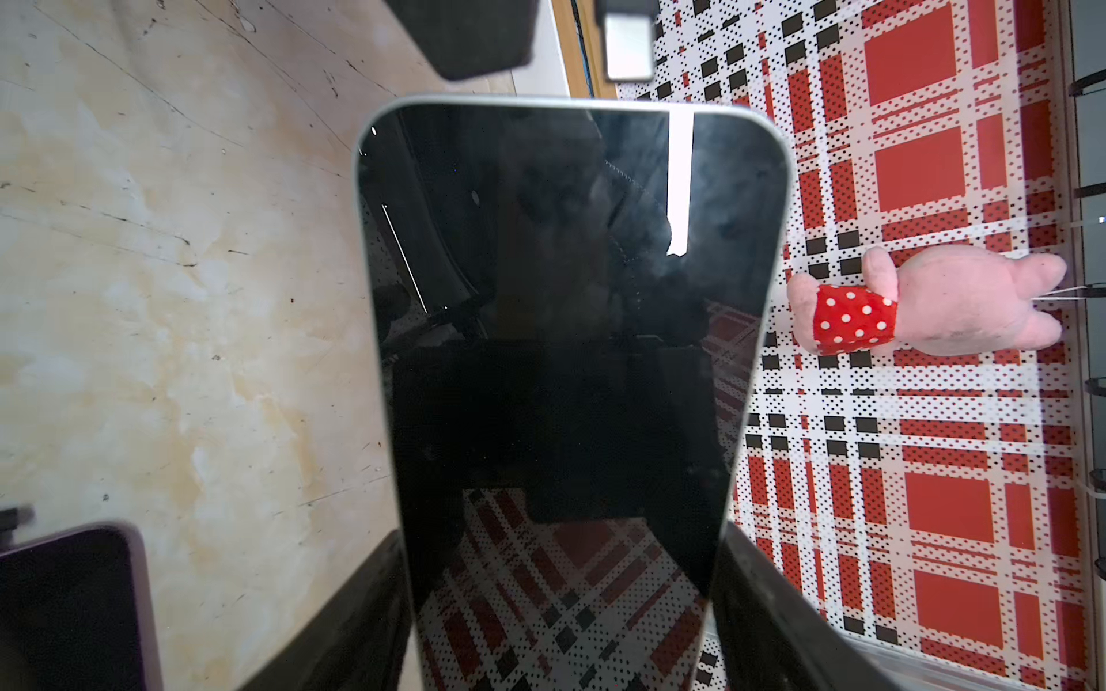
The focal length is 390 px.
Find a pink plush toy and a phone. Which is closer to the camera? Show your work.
Pink plush toy: pixel (954, 303), depth: about 35.2 cm
Phone: pixel (574, 231), depth: about 7.0 cm
Comparison: 7.0 < 35.2
Closer to the camera: phone
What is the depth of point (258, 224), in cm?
21.7
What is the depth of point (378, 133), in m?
0.07
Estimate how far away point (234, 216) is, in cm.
20.8
